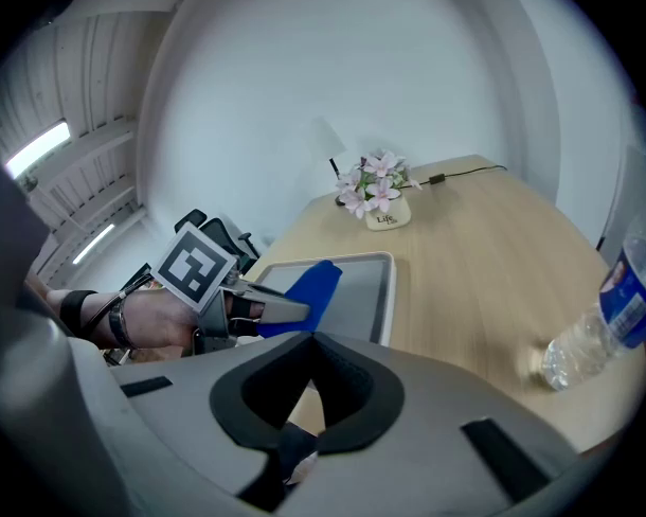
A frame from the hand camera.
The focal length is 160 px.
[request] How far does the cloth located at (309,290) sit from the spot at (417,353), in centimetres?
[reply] Straight line: 17.3 cm.
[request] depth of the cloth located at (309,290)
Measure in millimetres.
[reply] Estimated at 231 mm.
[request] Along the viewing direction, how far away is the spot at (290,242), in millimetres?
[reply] Around 655 mm.
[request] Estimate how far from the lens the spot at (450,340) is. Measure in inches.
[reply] Roughly 6.6 in.
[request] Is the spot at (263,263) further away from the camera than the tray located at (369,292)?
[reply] Yes
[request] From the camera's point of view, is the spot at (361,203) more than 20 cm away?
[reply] Yes
